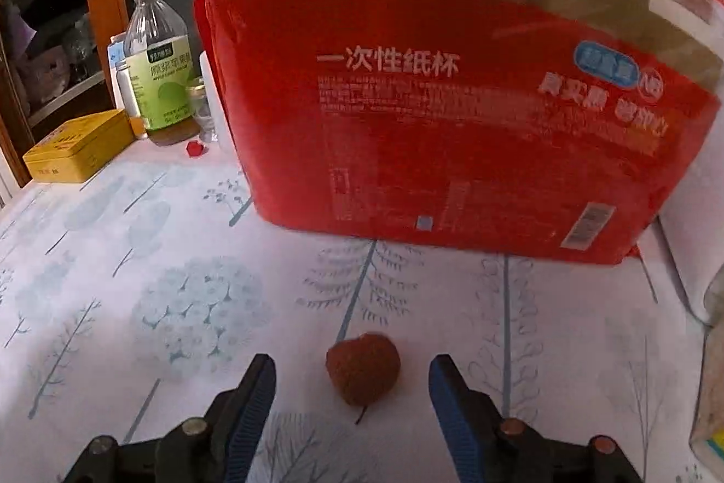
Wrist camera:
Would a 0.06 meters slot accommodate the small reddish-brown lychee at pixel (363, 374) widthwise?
Yes.

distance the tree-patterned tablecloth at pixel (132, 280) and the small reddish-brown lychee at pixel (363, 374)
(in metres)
0.17

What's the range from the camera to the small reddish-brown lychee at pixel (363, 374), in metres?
0.12

